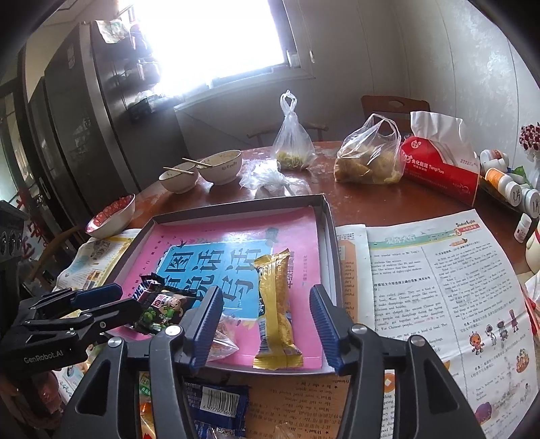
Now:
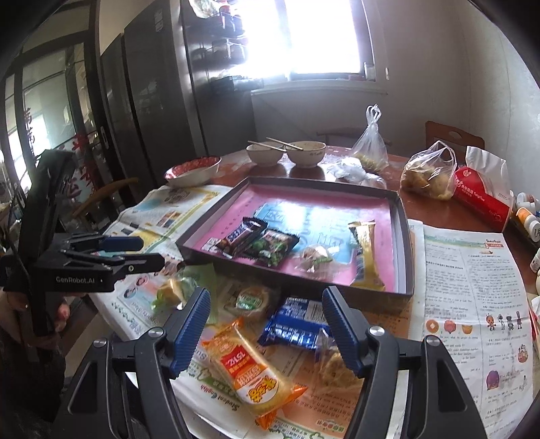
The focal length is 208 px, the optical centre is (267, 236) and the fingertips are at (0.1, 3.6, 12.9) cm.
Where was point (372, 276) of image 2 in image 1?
[280, 346]
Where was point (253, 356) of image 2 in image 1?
out of view
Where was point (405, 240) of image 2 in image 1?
[336, 266]
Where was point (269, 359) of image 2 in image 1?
out of view
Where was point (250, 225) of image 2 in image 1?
[148, 285]
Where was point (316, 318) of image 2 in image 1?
[213, 407]
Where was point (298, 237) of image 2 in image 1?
[195, 293]
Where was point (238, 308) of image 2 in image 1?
[141, 393]
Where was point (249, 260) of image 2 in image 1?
[143, 335]
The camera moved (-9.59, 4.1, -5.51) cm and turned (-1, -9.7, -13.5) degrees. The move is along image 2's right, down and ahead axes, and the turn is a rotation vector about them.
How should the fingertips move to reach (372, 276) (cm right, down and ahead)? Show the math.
In image 1: (280, 346)
Lens distortion: too large to triangulate
Depth ≈ 19.5 cm
Right of the camera ≈ 11.0 cm
Down from the camera ≈ 4.2 cm
Offset = (right, down, depth) - fingertips = (11.0, 4.2, 19.5) - (0.1, 3.6, 12.9) = (10.9, 0.6, 6.6) cm
Would closing now pinch that exact spot? no
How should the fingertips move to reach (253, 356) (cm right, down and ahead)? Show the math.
In image 1: out of view, so can't triangulate
Depth ≈ 15.7 cm
Right of the camera ≈ -1.2 cm
Down from the camera ≈ 10.3 cm
Offset = (right, down, depth) - fingertips = (-1.2, 10.3, 15.7) - (0.1, 3.6, 12.9) = (-1.3, 6.7, 2.8) cm
Would closing now pinch that exact spot? no
